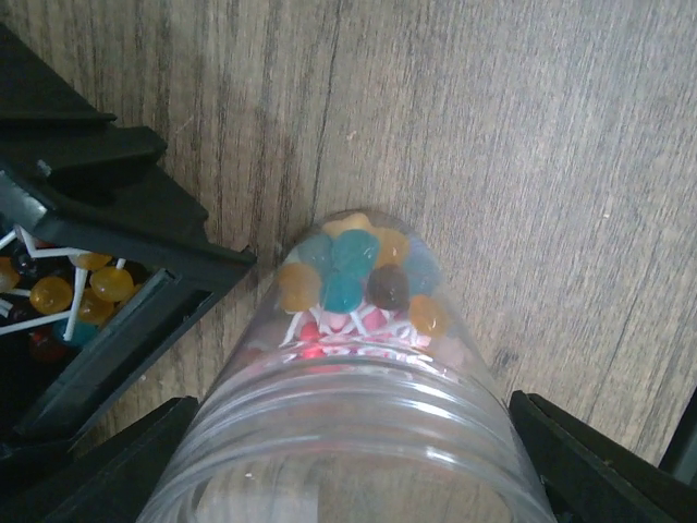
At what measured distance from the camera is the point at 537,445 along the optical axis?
0.09 meters

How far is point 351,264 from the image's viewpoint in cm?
13.3

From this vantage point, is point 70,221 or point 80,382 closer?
point 70,221

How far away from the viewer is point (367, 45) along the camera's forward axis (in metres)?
0.15

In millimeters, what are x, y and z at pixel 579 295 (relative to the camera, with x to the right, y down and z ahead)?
(94, 13, 175)

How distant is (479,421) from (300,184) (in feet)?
0.37

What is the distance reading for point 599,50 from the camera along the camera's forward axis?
0.477 feet

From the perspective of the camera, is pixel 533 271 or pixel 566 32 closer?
pixel 566 32

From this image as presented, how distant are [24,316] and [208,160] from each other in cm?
9.9

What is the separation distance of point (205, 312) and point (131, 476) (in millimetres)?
80

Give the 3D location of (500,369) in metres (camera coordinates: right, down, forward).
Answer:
(0.065, 0.046, 0.187)

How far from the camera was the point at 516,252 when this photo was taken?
170 millimetres

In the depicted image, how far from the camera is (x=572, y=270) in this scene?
6.76 inches

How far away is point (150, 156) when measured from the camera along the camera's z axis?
13.9 cm

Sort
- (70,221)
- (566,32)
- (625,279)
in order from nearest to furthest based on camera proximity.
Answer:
(70,221) < (566,32) < (625,279)

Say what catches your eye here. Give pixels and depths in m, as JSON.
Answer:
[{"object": "candies", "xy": [354, 272], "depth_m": 0.131}, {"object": "counter", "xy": [523, 131], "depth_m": 0.155}, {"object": "jar", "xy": [359, 436], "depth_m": 0.069}]

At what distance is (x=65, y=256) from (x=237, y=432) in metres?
0.14

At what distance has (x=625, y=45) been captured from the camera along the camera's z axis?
14.5cm
